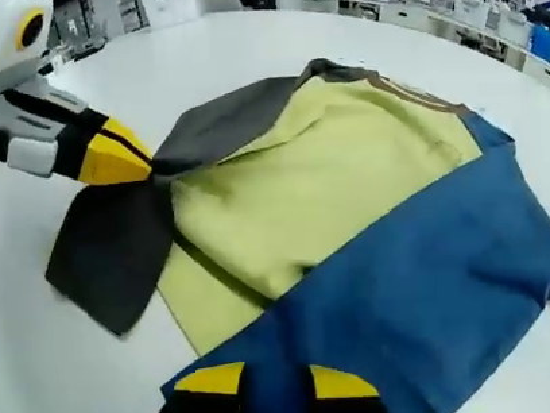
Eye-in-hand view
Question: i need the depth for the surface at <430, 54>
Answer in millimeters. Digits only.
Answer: 487

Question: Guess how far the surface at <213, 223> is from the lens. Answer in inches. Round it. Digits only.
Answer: 7

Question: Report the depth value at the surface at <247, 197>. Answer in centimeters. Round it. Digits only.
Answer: 19

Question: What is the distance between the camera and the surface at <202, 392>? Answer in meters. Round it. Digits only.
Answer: 0.08

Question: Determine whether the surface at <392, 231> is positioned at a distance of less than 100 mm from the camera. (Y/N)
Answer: N

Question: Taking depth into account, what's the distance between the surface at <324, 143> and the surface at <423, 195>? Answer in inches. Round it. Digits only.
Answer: 4

